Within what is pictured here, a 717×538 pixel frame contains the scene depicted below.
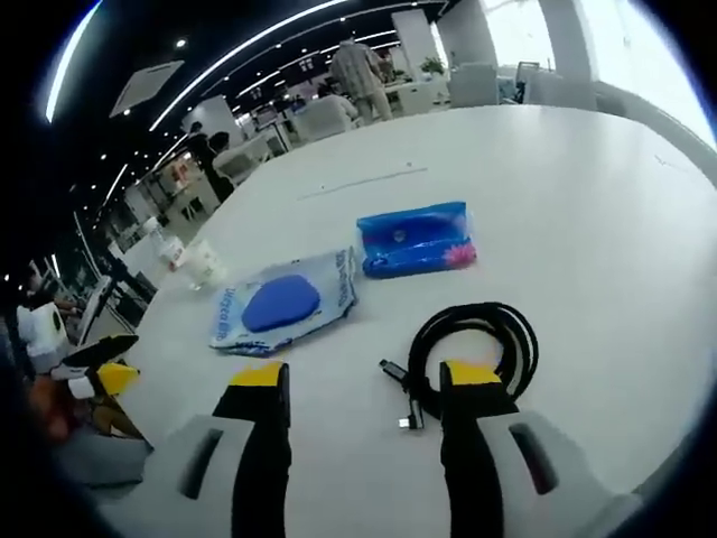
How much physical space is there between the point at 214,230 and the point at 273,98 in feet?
10.127

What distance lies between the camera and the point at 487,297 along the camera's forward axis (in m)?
0.203

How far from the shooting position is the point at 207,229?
64.3cm

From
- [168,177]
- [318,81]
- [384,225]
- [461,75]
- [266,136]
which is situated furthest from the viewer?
[168,177]

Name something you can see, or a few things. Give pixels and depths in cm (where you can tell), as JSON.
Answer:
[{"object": "blue tissue pack", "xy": [418, 238], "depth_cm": 25.9}, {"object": "thin pale strip", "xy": [361, 182], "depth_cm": 46.9}, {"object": "coiled black cable", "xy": [477, 348]}, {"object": "dark blue lid", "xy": [280, 308], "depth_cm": 26.7}]

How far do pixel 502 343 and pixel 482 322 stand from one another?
0.028m

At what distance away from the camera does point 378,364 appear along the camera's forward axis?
19.5cm

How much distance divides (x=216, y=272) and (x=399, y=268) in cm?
31.8

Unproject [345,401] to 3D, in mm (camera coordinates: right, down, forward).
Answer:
(-15, 116, 178)

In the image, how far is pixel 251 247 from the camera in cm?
42.8

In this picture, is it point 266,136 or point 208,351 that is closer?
point 208,351

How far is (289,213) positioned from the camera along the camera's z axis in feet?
1.561

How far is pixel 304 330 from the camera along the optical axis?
0.238 metres

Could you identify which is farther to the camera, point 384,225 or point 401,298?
point 384,225

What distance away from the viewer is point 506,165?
0.359 metres

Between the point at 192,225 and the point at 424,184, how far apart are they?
481.4 cm

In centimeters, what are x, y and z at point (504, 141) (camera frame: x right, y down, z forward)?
(33.9, -29.6, 43.5)

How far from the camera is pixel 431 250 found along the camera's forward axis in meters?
0.251
